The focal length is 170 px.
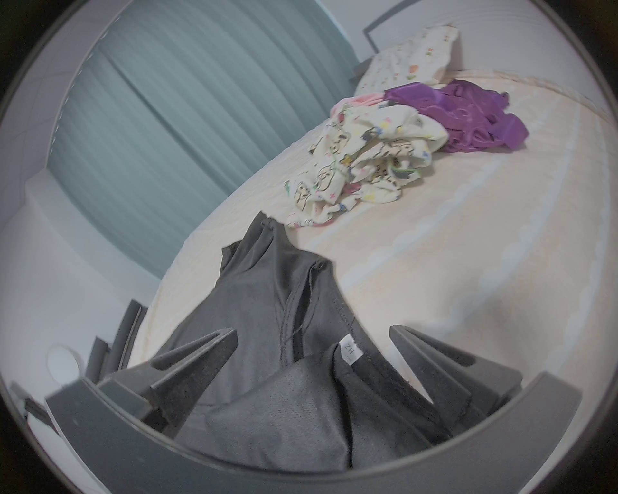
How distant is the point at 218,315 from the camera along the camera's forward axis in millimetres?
235

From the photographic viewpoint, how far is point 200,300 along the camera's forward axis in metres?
0.32

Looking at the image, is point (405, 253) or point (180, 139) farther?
point (180, 139)

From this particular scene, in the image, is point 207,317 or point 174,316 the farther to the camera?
point 174,316

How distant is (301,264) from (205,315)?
0.732ft

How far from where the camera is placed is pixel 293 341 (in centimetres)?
13.2

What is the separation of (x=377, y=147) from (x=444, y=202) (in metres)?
0.10

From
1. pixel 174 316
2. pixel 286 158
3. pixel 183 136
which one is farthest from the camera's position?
pixel 183 136

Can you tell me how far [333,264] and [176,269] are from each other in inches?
37.54

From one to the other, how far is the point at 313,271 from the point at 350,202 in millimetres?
106

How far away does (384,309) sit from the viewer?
11.9 centimetres

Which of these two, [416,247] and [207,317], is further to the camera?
[207,317]

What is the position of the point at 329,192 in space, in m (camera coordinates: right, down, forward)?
(0.025, -0.067, 0.200)

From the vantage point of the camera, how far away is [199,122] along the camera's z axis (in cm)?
100.2

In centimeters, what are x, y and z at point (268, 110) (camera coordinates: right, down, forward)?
(-31.7, -108.7, 108.1)

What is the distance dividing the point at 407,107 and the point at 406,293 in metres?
0.21

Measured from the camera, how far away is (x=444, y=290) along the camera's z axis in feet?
0.32

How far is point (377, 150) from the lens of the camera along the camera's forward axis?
0.545 feet

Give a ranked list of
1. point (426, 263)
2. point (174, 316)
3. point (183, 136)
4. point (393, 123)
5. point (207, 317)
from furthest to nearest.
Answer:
point (183, 136), point (174, 316), point (207, 317), point (393, 123), point (426, 263)

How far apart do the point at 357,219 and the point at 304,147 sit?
0.63 meters

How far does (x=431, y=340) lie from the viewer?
0.06 metres

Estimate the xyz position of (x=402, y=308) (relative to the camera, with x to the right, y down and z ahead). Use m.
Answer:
(0.071, 0.046, 0.111)

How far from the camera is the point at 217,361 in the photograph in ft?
0.21
